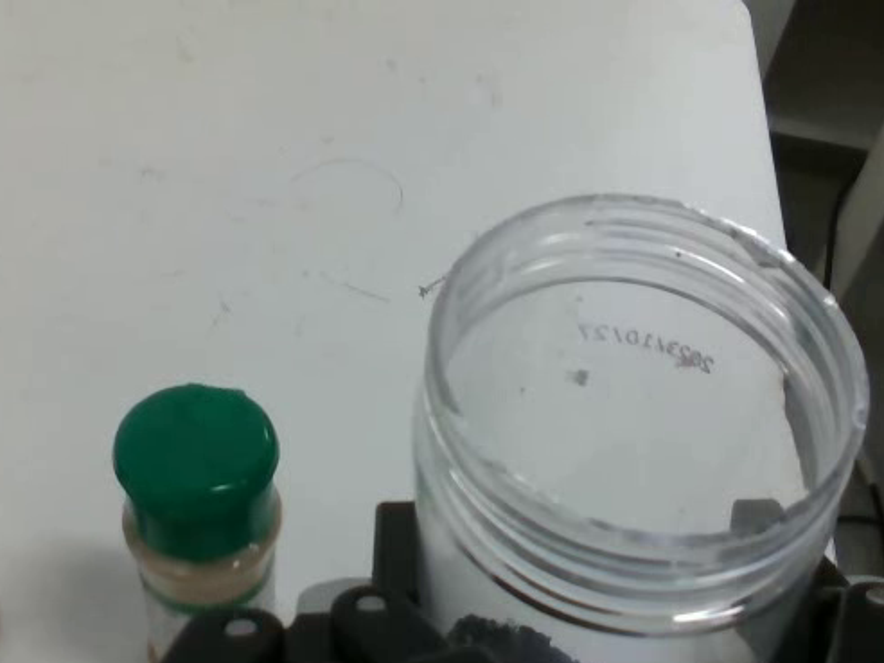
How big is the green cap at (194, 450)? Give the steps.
Real span ≈ 3.9 cm
Endpoints: (173, 388), (228, 552)
Span in pixels = √((228 − 173)² + (552 − 388)²) = 173 px
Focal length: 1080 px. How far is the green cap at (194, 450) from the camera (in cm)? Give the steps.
Depth = focal length × real span ÷ span in pixels = 1080 × 3.9 ÷ 173 = 24.3 cm
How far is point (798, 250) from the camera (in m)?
1.265
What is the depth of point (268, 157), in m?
0.458
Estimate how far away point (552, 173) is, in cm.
46.9
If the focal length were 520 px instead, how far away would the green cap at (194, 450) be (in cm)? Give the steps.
Depth = focal length × real span ÷ span in pixels = 520 × 3.9 ÷ 173 = 11.7 cm
